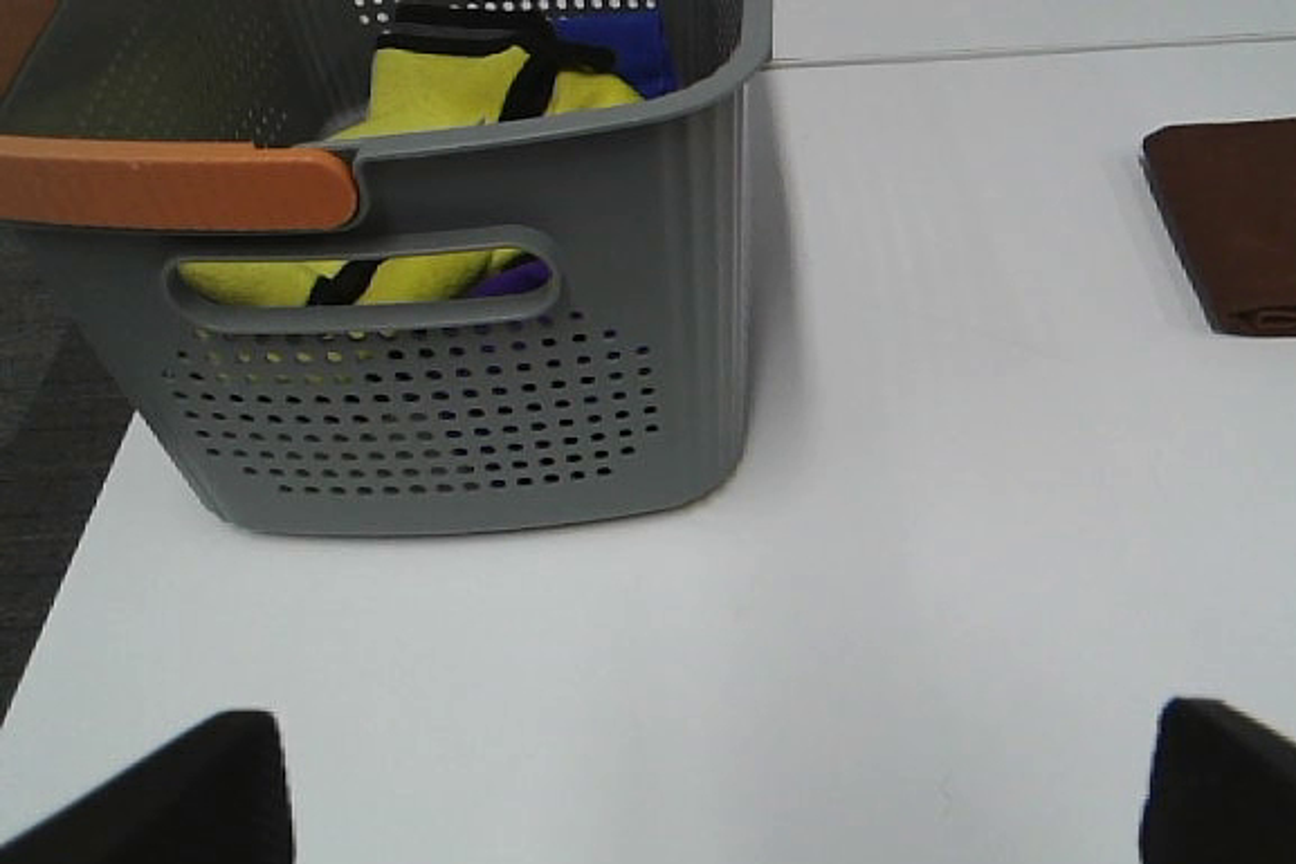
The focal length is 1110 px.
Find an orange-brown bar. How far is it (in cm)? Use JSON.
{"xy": [169, 182], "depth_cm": 29.3}
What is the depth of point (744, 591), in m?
0.416
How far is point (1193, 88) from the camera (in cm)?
60.7
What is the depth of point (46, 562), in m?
1.391
